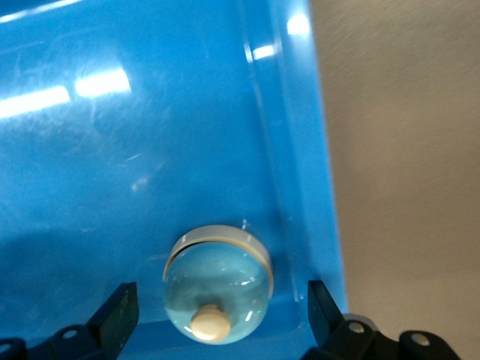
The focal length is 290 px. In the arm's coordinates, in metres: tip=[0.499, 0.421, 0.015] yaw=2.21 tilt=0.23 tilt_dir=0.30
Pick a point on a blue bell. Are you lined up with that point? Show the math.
Blue bell: at (217, 289)
Spot straight below the gripper: (222, 286)
Error right in the picture: about 0.000 m
Error up in the picture: about 0.012 m
Picture right, in the arm's axes = (cos(yaw), sin(yaw)) = (cos(2.21), sin(2.21)) = (-0.597, 0.803)
Picture up, in the arm's axes = (-sin(yaw), cos(yaw)) = (-0.803, -0.597)
Move = error right * picture right + error up * picture up = 0.000 * (-0.597, 0.803) + 0.012 * (-0.803, -0.597) = (-0.010, -0.007) m
Target = tip + move = (0.499, 0.421) + (-0.010, -0.007) = (0.489, 0.414) m
Distance to move = sqrt((-0.010)^2 + (-0.007)^2) = 0.012 m
Lined up (within 0.02 m)? 0.012 < 0.02, so yes
